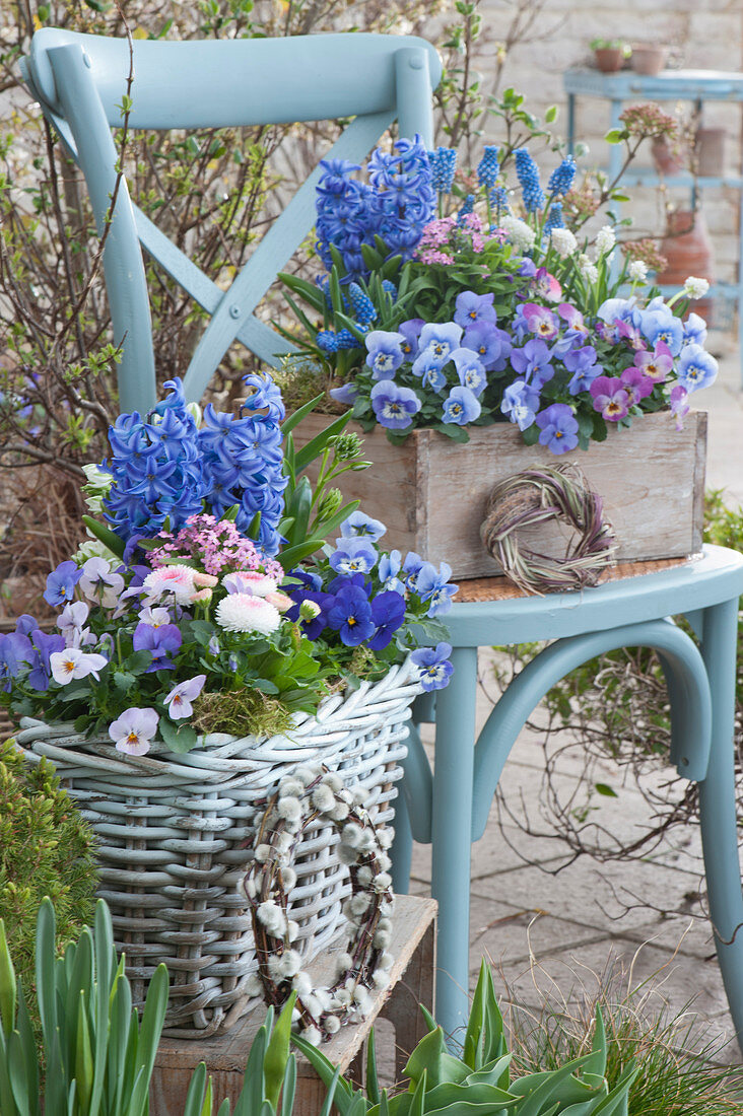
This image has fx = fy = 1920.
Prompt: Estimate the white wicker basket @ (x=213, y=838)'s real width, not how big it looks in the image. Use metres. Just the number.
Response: 0.30

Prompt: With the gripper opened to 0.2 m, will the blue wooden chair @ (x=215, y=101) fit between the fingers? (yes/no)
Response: No.

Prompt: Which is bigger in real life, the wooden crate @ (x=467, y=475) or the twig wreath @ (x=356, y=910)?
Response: wooden crate

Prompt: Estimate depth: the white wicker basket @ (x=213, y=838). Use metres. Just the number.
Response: 1.48

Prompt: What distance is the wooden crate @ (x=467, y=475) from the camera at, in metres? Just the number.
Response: 1.84

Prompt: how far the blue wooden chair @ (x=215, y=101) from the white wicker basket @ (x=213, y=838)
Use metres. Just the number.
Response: 0.98

